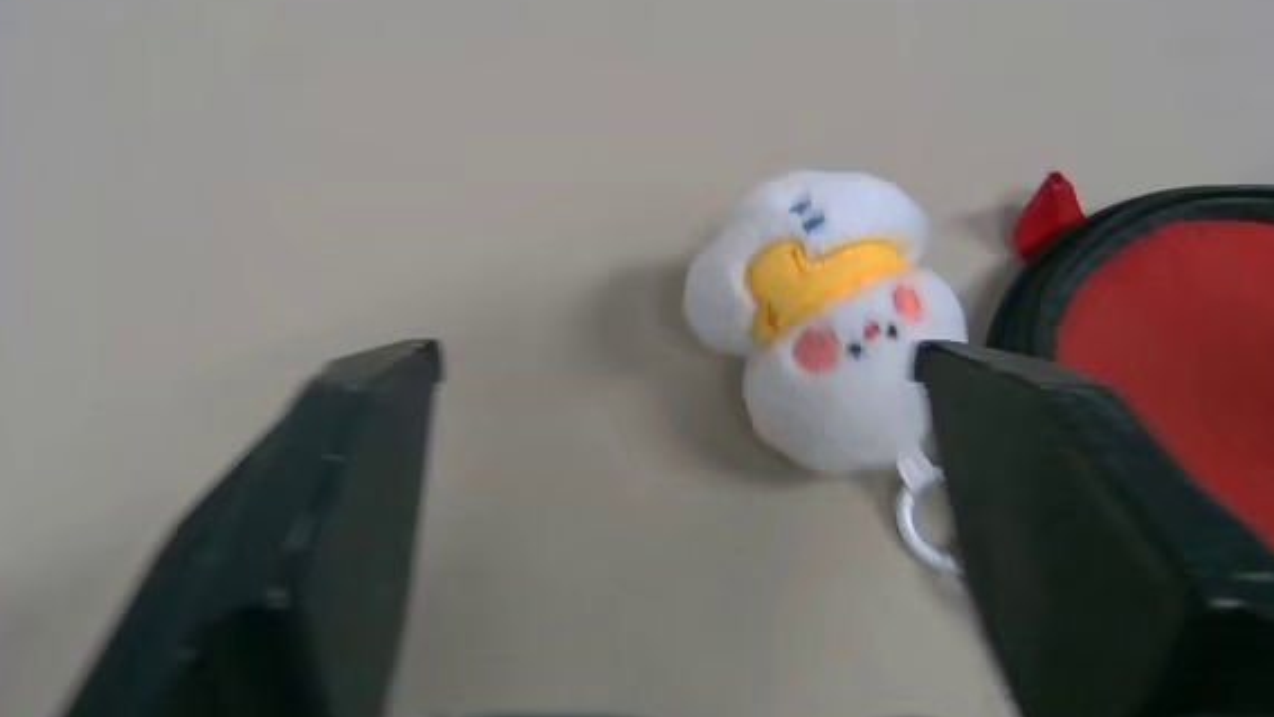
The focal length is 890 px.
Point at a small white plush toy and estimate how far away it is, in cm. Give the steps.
Location: (823, 315)
Edges: (769, 447), (909, 198)
Size in pixels = sqrt((909 - 769)**2 + (447 - 198)**2) = 286 px
Real size ~ 6.5 cm
Distance from the camera = focal length * real size / size in pixels = 890 * 6.5 / 286 = 20.2 cm
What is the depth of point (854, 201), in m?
0.195
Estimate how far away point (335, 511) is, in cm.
6.8
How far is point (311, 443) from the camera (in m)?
0.073
